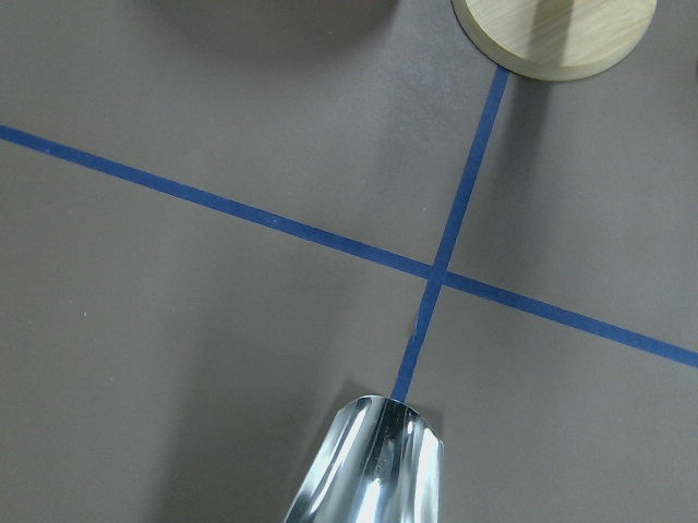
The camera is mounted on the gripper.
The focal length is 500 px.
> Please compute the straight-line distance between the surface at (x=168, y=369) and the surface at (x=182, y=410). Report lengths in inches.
Close to 1.1 in.
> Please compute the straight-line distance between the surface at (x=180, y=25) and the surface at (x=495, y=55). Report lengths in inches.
Close to 9.0 in.
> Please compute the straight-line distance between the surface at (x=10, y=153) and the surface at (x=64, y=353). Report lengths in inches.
Close to 5.8 in.
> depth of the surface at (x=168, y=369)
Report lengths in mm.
339 mm or so.
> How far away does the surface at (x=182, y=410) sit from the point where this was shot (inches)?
Approximately 13.2 in.
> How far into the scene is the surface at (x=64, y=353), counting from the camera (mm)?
About 339 mm from the camera.
